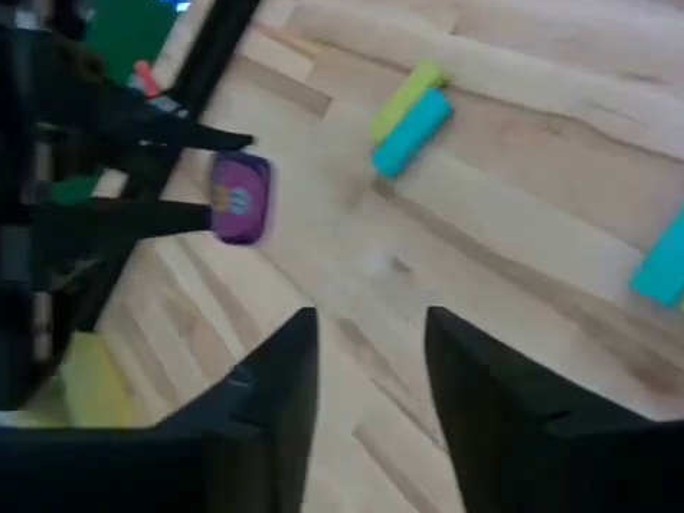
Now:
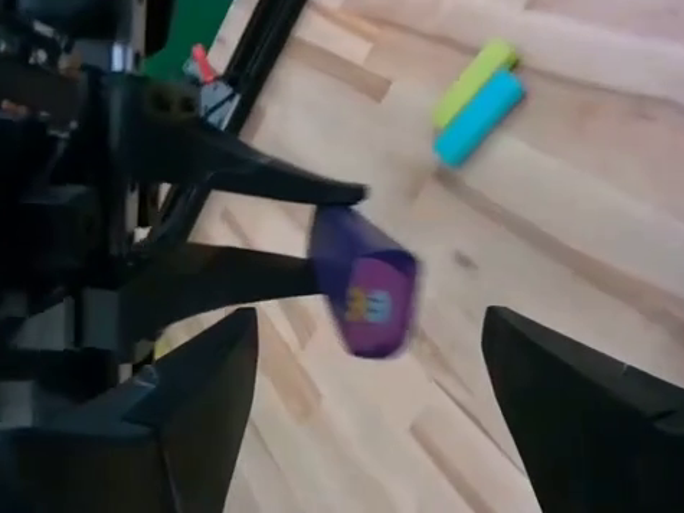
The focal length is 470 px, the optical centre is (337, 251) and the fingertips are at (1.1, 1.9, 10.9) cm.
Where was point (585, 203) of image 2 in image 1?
[507, 211]
